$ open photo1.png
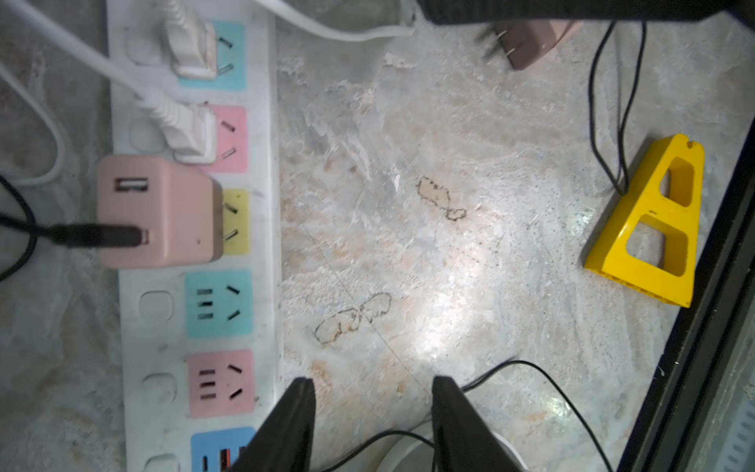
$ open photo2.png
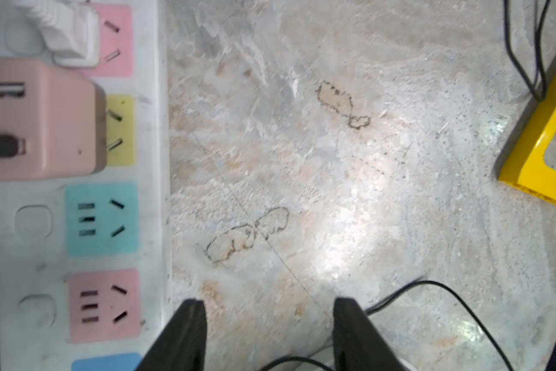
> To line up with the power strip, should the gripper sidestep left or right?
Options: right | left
left
